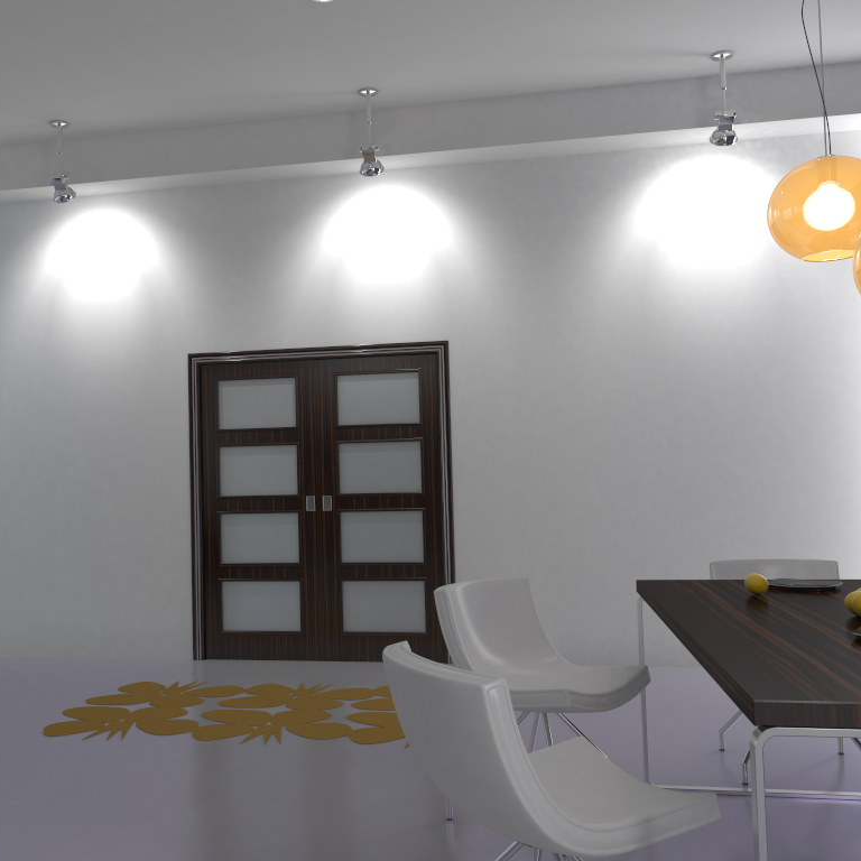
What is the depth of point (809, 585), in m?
3.414
